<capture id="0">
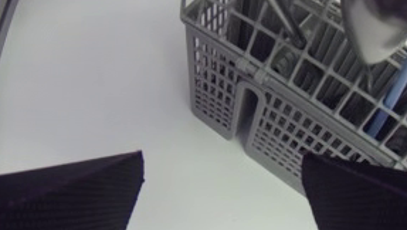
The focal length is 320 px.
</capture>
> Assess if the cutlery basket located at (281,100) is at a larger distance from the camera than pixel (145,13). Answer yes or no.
No
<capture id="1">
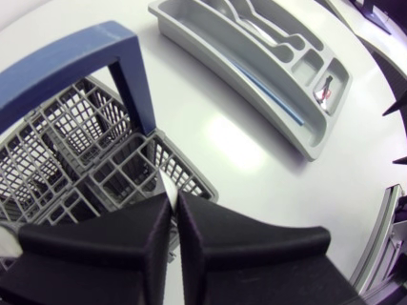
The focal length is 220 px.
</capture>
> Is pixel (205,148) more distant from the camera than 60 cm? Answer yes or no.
No
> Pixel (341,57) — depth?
46.2 cm
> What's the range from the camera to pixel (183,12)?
35.0 cm
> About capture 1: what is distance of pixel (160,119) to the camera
28.5 cm
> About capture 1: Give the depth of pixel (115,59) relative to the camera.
6.7 cm
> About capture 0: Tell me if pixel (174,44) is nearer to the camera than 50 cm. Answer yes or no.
Yes
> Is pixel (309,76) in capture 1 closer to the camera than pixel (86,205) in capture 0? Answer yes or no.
No
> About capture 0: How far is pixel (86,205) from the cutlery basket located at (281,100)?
13.7 cm
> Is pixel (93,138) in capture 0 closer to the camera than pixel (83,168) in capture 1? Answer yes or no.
No
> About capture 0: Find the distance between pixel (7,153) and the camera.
26.9 cm
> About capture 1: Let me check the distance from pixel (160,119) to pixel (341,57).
52.1 cm
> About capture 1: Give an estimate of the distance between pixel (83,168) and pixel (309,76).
40.8 cm
